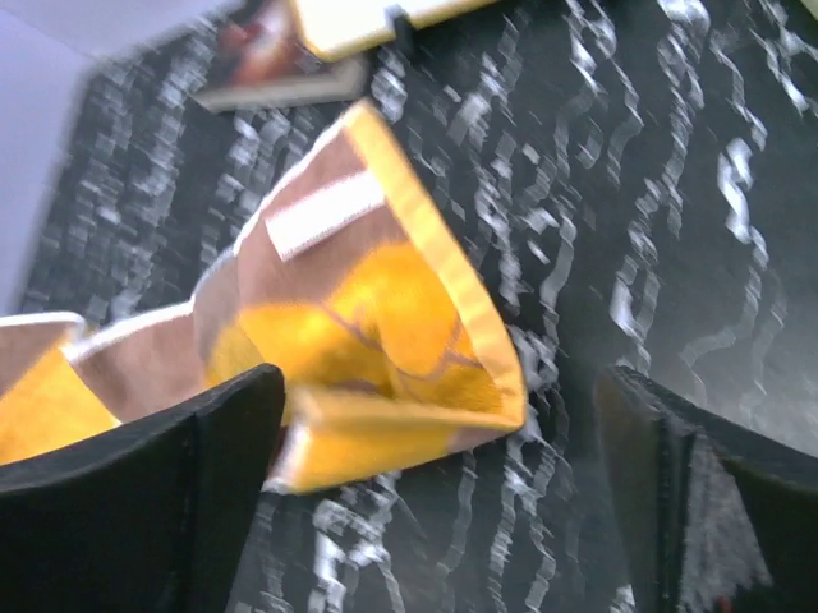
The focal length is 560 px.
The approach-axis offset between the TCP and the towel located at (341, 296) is 8.3 centimeters.
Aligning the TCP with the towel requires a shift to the left.
